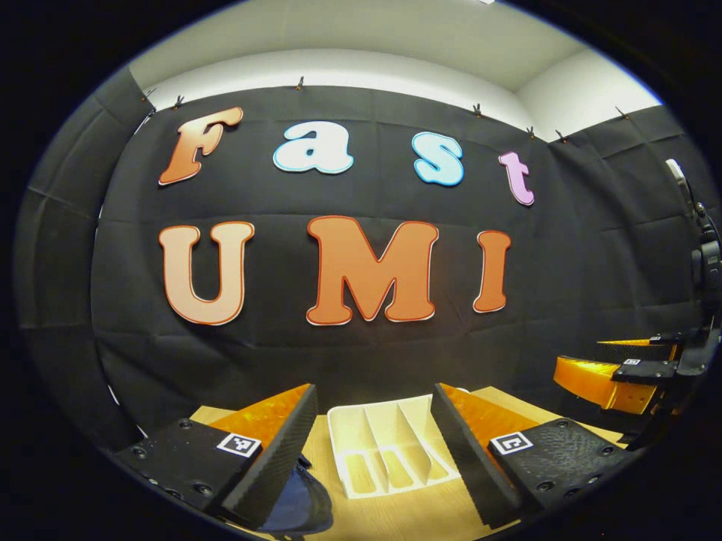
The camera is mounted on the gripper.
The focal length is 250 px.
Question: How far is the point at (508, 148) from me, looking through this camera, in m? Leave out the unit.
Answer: 0.817

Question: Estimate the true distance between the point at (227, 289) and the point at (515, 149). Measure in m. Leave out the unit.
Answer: 1.305

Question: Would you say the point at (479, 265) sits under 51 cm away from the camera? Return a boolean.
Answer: false

